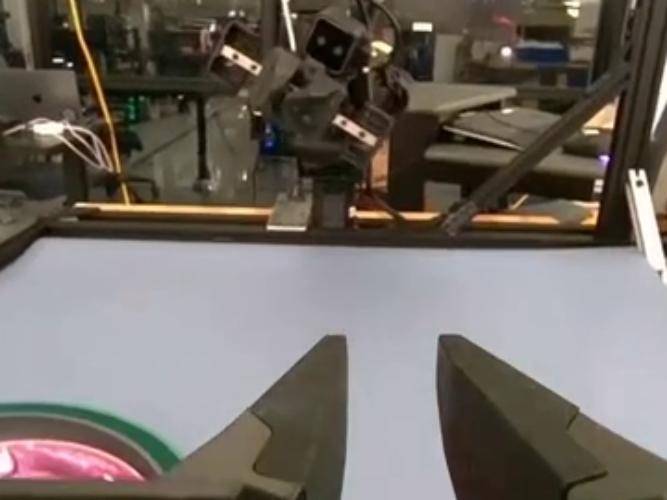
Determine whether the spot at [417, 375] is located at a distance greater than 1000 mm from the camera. Nope.
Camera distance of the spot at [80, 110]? That's 2069 mm.
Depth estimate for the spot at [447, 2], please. 1126 mm or so.
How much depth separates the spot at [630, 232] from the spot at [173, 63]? Just about 2582 mm.
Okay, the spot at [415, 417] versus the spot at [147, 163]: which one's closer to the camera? That's the spot at [415, 417].
